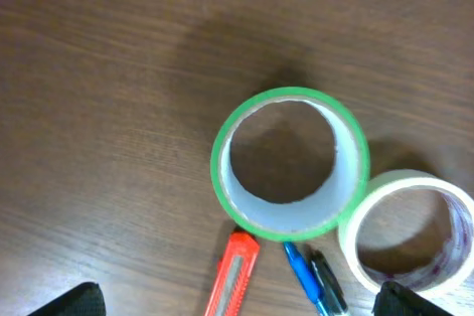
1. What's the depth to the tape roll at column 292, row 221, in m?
Somewhere near 0.212 metres.
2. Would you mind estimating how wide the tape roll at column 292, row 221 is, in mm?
Roughly 88 millimetres.
